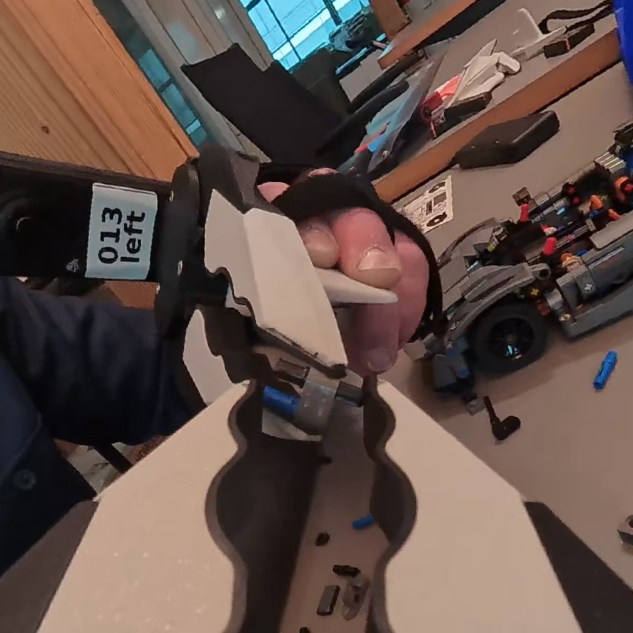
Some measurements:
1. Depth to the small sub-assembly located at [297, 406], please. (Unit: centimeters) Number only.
13.9
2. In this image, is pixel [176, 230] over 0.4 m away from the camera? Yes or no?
No
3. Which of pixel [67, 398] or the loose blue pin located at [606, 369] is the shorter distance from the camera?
loose blue pin located at [606, 369]
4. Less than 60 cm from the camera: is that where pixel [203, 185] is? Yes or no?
Yes
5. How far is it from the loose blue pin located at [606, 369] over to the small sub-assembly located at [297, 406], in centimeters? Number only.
21.8
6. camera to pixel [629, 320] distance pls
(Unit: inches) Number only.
12.8
